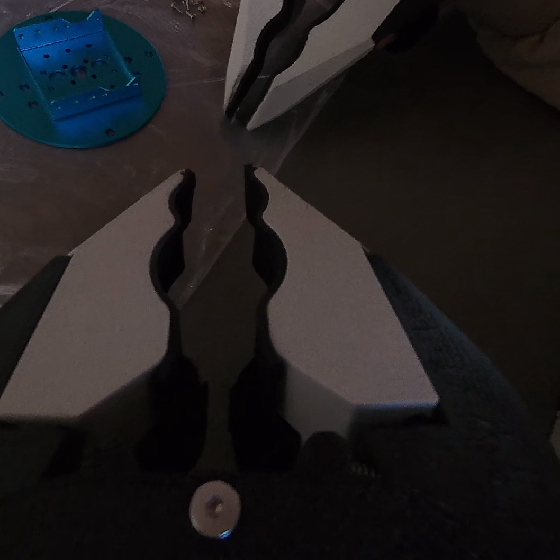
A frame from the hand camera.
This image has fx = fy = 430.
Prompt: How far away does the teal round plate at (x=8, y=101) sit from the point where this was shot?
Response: It's 0.160 m away.

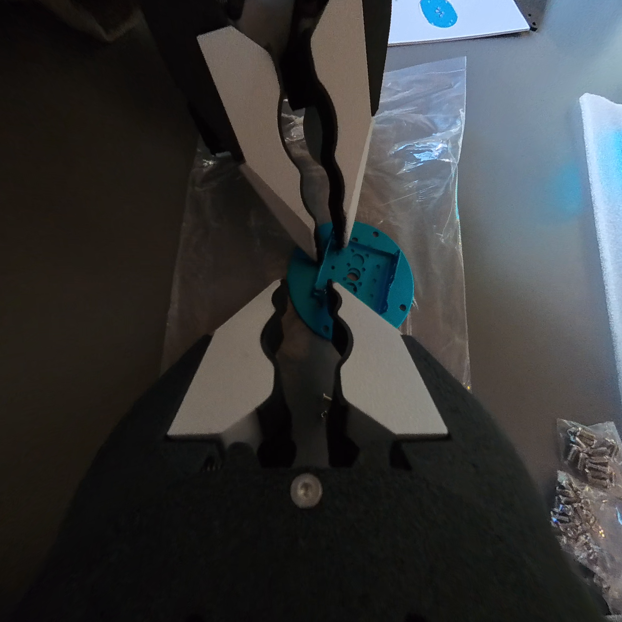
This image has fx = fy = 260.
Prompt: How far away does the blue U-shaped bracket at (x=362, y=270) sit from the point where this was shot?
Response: It's 0.163 m away.

